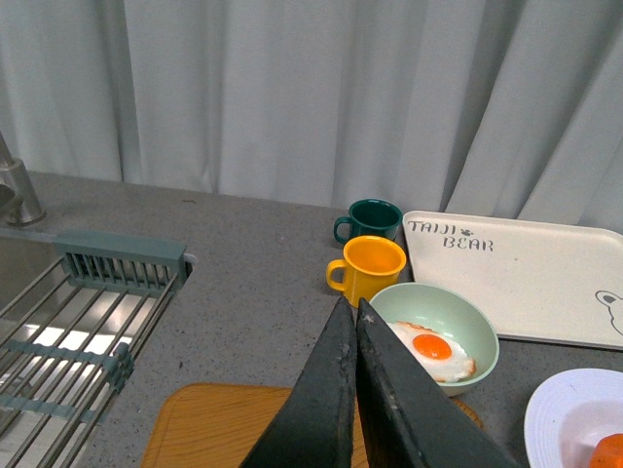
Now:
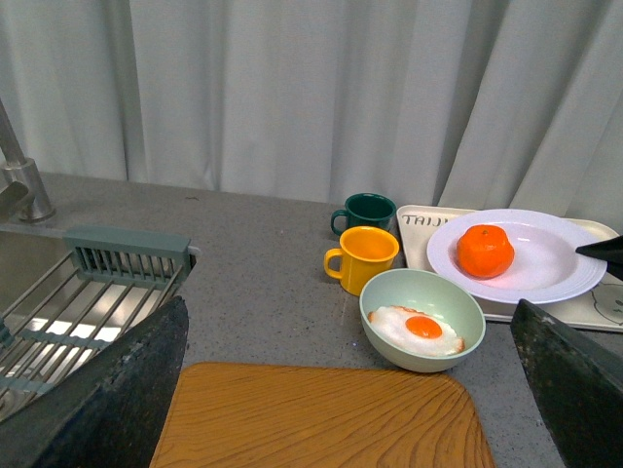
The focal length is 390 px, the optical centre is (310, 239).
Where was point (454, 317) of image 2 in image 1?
[464, 336]
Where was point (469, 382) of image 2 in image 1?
[481, 407]
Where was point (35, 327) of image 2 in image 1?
[25, 334]
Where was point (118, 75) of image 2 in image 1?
[112, 72]
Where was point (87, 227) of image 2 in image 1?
[78, 232]
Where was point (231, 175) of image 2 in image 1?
[230, 177]
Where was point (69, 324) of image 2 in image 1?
[61, 331]
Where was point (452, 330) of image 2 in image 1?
[462, 349]
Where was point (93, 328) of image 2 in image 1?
[86, 335]
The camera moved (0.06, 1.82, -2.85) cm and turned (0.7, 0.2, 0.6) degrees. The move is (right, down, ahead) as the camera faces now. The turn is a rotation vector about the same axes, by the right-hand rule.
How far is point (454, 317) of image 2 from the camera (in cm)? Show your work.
In image 1: (464, 336)
Lens distortion: small
Corrected for the turn = (464, 336) rotated by (-0.7, -0.2, -0.6) degrees = (464, 339)
Disparity in y = 339 − 317 = 22 px
Pixels from centre = 339 − 239 = 100 px
Depth = (focal length × move down − pixels from centre × move ahead) ÷ disparity = (390 × 1.82 − 100 × (-2.85)) ÷ 22 = (709.8 − (-285)) ÷ 22 = 994.8 ÷ 22 = 45.2 cm
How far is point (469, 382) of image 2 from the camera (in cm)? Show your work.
In image 1: (481, 407)
Lens distortion: small
Corrected for the turn = (481, 407) rotated by (-0.7, -0.2, -0.6) degrees = (482, 411)
Disparity in y = 411 − 382 = 29 px
Pixels from centre = 411 − 239 = 172 px
Depth = (focal length × move down − pixels from centre × move ahead) ÷ disparity = (390 × 1.82 − 172 × (-2.85)) ÷ 29 = (709.8 − (-490.2)) ÷ 29 = 1200 ÷ 29 = 41.4 cm
